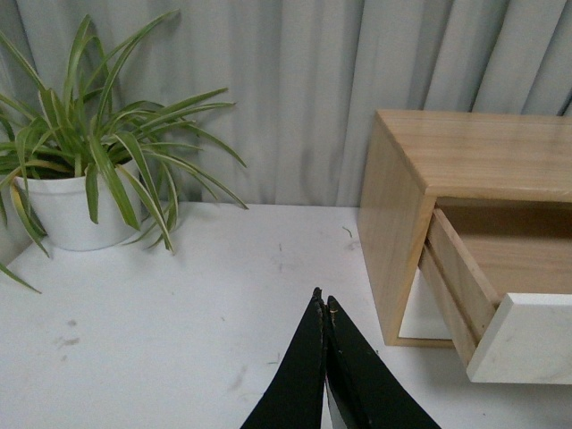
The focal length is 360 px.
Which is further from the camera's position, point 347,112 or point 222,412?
point 347,112

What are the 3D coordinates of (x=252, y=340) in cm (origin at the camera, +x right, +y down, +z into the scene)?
(-3.9, 14.3, 42.2)

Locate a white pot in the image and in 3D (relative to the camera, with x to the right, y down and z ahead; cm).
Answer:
(72, 210), at (-30.0, -1.3, 49.8)

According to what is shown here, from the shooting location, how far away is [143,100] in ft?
1.946

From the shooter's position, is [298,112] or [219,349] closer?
[219,349]

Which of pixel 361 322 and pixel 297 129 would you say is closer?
pixel 361 322

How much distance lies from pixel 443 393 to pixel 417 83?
437mm

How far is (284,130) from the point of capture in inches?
23.94

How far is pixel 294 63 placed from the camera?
54.3 centimetres

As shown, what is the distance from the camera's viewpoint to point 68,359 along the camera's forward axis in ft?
1.278

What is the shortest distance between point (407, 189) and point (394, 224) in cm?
5.6

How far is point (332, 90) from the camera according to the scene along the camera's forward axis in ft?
1.859

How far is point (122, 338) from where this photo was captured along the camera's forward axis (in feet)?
1.371

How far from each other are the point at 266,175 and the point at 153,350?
369 millimetres

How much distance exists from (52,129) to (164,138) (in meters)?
0.186

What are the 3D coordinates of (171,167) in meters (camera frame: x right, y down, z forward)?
(-0.208, -0.095, 0.645)

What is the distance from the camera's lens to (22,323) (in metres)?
0.430

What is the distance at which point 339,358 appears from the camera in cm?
7.5
